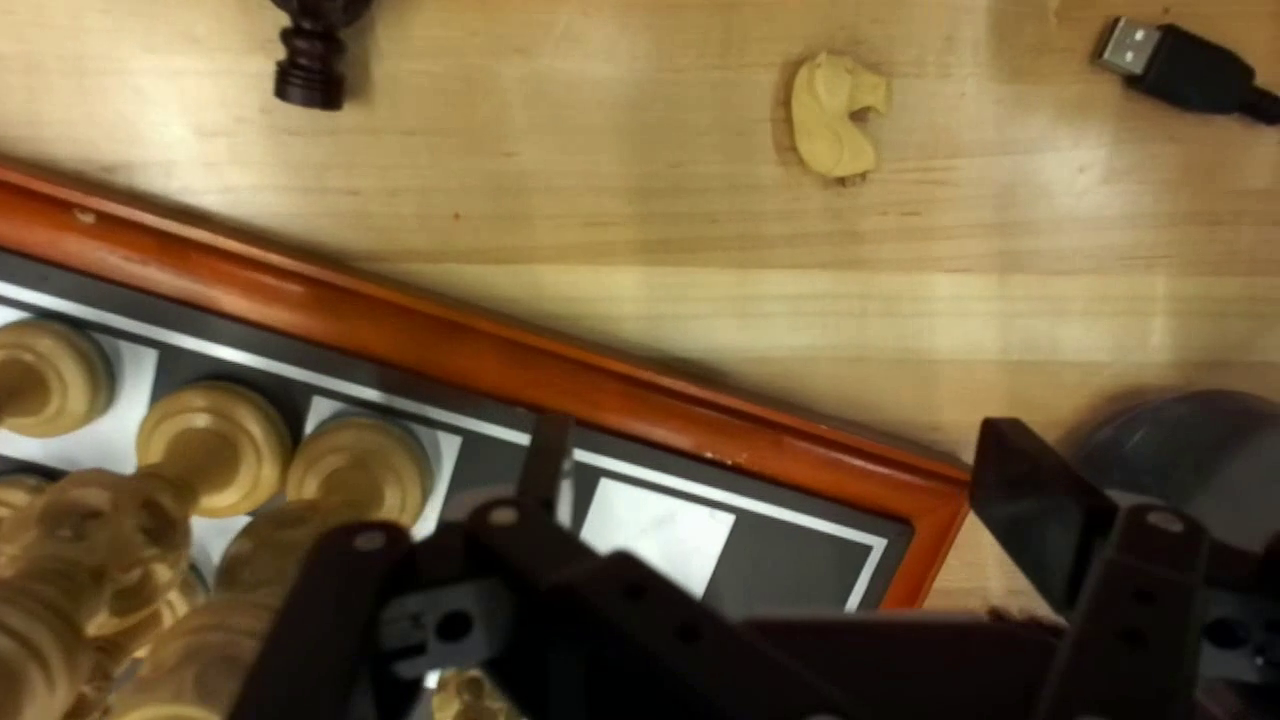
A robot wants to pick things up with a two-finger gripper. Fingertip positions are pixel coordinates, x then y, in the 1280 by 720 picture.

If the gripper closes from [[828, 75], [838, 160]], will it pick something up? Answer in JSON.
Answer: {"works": false, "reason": "too_narrow"}

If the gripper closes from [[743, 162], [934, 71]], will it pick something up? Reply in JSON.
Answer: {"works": true}

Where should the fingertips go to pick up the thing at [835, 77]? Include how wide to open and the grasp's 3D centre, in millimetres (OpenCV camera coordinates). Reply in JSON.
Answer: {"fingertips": [[827, 13], [839, 216]], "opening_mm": 53, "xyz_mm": [52, -66, 200]}

